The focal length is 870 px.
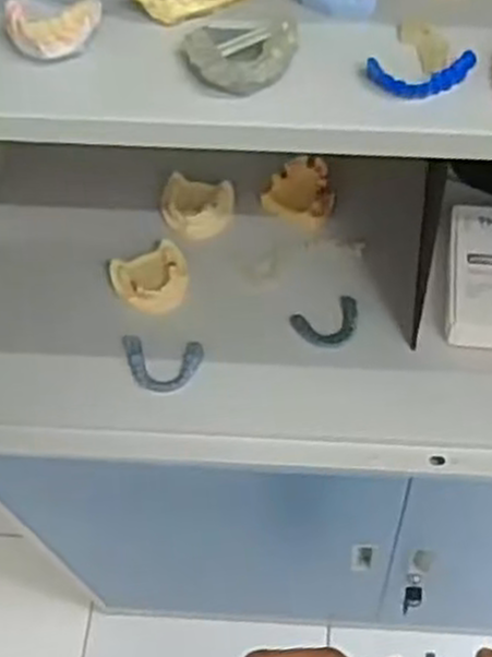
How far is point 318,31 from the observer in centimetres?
47.9

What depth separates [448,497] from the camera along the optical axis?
4.724 feet

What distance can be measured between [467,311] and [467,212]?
11.2cm

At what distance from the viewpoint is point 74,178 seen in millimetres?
945

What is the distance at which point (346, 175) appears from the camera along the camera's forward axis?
885mm

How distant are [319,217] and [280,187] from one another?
0.05 metres

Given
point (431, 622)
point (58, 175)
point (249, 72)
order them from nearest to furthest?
1. point (249, 72)
2. point (58, 175)
3. point (431, 622)

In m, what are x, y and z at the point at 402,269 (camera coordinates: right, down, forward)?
(0.152, -0.058, 0.838)

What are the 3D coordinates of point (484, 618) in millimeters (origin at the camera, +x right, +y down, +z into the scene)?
(403, 490, 1423)

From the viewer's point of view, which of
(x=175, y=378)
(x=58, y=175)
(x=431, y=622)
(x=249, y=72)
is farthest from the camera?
(x=431, y=622)

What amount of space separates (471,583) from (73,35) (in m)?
1.23

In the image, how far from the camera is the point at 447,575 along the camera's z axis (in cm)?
145.7

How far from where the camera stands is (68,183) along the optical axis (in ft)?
3.10

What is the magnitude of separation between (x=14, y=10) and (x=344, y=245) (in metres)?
0.46

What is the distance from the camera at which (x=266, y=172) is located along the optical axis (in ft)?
2.95

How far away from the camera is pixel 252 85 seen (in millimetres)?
449

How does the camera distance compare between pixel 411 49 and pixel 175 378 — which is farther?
pixel 175 378

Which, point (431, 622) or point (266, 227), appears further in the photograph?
point (431, 622)

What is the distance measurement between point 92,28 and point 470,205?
0.48 metres

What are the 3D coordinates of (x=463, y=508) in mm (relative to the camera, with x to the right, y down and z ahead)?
(368, 304, 1437)

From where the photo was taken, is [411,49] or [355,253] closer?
[411,49]

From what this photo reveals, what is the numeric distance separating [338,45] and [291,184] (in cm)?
41.6

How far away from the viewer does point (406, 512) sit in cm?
143.2
